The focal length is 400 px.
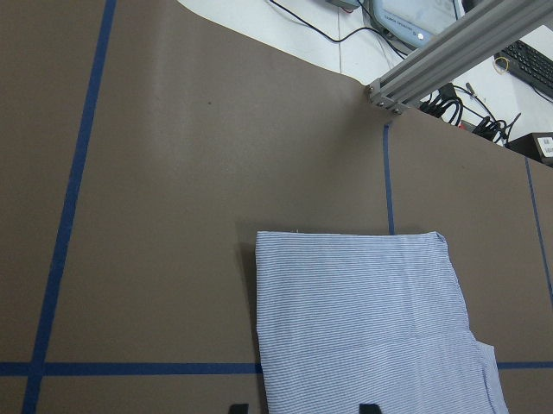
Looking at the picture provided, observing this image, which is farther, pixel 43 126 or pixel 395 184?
pixel 395 184

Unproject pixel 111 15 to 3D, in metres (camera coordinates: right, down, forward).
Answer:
(-0.176, -0.206, 0.426)

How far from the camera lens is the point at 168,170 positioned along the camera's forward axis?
0.411 metres

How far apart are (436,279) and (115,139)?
1.496 ft

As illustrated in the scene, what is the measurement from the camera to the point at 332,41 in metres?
0.768

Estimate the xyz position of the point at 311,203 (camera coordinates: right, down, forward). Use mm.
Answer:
(43, -7, 495)

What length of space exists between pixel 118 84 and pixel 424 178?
0.454 metres

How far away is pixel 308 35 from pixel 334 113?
0.257 metres

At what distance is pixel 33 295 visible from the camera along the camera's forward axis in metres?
0.320

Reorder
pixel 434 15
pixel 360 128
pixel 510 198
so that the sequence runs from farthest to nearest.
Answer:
pixel 434 15, pixel 510 198, pixel 360 128

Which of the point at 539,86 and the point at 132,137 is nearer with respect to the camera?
the point at 132,137

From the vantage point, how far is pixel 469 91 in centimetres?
98.0

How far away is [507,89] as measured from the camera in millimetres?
1093

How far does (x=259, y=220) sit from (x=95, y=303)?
0.186 meters

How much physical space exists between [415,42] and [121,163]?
2.365 ft

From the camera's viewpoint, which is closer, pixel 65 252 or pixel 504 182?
pixel 65 252

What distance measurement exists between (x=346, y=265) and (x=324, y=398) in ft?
0.498

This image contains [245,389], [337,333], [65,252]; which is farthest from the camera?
[337,333]

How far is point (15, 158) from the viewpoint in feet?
1.119

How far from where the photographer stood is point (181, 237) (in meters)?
0.397

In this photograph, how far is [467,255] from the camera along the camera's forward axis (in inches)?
24.73

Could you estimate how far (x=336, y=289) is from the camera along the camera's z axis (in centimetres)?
47.5

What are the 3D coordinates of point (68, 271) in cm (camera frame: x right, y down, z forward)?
(-17.5, 5.2, 33.8)
